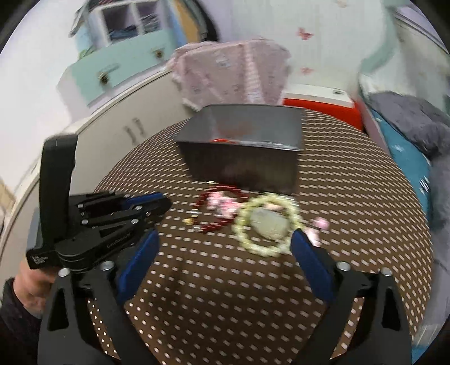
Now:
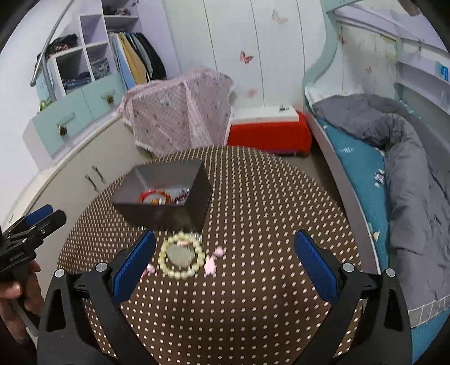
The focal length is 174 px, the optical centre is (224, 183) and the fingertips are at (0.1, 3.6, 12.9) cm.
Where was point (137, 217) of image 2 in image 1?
[206, 165]
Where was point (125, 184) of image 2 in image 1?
[193, 124]
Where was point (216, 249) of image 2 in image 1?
[316, 220]
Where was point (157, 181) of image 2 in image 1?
[232, 129]
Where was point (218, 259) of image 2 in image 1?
[321, 233]
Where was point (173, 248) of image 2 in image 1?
[259, 212]
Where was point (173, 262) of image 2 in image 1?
[259, 232]
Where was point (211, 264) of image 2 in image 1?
[314, 237]
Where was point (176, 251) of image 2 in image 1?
[264, 217]
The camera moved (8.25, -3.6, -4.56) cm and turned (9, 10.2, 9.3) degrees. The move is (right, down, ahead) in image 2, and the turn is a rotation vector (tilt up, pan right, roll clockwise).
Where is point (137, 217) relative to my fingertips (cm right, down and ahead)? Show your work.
In image 1: (206, 165)
Lens distortion: too large to triangulate
Estimated depth ≈ 24.4 cm
Right of the camera ≈ -13.6 cm
Down from the camera ≈ 5.4 cm
Offset = (right, down, depth) − fingertips = (-13.6, 5.4, 24.4) − (0.1, 3.6, 12.9) = (-13.7, 1.8, 11.5) cm
Would closing now pinch that exact spot? no
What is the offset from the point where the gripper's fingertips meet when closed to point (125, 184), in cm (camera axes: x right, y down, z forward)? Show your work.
In image 1: (193, 124)
Lens distortion: too large to triangulate
Estimated depth ≈ 27.0 cm
Right of the camera ≈ -17.3 cm
Down from the camera ≈ 0.3 cm
Offset = (right, down, depth) − fingertips = (-17.3, 0.3, 27.0) − (0.1, 3.6, 12.9) = (-17.4, -3.3, 14.1) cm
Would closing now pinch that exact spot? no
